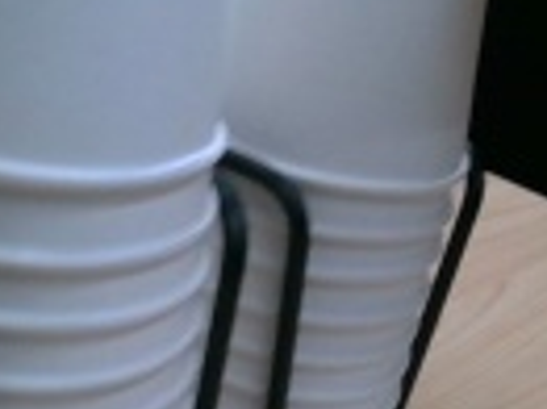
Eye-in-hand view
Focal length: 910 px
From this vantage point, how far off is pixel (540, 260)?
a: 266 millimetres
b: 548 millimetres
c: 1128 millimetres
b
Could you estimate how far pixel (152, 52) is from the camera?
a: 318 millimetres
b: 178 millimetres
b
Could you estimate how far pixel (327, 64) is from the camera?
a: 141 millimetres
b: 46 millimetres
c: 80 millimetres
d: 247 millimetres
d
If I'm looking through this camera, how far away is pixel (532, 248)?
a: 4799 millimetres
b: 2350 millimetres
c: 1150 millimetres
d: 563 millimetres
d
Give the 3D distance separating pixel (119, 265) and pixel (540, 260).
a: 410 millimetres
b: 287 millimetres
a
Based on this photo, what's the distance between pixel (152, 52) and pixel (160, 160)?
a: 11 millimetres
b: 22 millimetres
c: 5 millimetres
b
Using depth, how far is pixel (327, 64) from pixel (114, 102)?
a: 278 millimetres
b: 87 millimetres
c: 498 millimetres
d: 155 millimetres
b
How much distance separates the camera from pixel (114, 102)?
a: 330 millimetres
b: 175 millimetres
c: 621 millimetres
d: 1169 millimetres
b
